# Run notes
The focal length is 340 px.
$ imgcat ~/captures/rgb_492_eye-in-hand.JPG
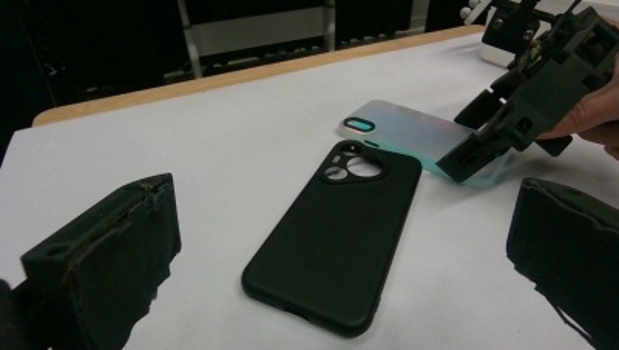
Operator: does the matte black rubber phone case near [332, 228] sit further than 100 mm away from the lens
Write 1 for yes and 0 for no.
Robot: 1
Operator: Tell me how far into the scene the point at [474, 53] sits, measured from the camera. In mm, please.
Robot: It's roughly 504 mm from the lens.
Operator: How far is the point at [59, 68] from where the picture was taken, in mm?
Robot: It's roughly 1584 mm from the lens.
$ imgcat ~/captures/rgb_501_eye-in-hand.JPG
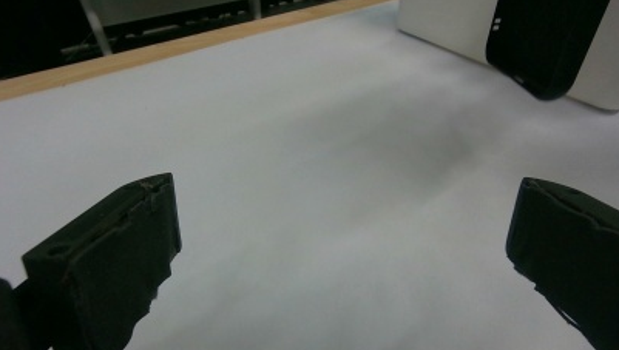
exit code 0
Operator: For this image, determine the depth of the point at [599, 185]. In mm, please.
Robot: About 235 mm.
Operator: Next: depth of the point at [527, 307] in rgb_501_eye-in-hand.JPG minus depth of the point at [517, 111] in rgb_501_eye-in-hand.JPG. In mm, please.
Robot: Close to -133 mm.
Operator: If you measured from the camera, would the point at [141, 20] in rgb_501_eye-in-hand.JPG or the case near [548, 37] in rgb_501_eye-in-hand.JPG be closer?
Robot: The case near [548, 37] in rgb_501_eye-in-hand.JPG is in front.
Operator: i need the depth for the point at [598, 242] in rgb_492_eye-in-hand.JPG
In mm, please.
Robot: Depth: 67 mm.
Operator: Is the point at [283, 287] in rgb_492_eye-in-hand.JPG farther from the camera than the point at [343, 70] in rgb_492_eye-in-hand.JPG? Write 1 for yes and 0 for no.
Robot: 0
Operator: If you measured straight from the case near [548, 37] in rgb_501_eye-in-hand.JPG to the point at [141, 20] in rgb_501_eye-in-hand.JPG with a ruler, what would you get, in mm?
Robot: 1733 mm
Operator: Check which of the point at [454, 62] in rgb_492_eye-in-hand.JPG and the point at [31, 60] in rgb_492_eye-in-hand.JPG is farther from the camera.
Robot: That's the point at [31, 60] in rgb_492_eye-in-hand.JPG.
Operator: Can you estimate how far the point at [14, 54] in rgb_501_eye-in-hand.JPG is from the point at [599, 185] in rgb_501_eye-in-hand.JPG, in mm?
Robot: approx 1918 mm
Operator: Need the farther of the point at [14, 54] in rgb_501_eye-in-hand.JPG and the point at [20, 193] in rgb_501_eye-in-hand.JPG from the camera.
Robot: The point at [14, 54] in rgb_501_eye-in-hand.JPG, it's more distant.
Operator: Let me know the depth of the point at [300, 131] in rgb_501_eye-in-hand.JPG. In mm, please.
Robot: Approximately 278 mm.
